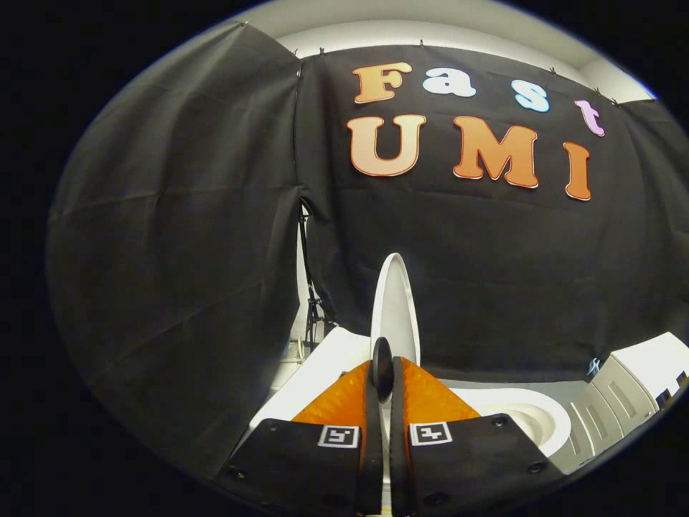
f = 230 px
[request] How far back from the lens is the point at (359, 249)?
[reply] 1.216 meters.
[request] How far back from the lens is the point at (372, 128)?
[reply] 0.972 meters.
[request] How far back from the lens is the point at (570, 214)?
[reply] 0.703 meters.
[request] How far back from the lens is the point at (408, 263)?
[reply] 1.109 meters.
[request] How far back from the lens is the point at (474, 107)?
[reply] 0.760 meters.
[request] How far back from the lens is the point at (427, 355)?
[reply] 1.226 meters.
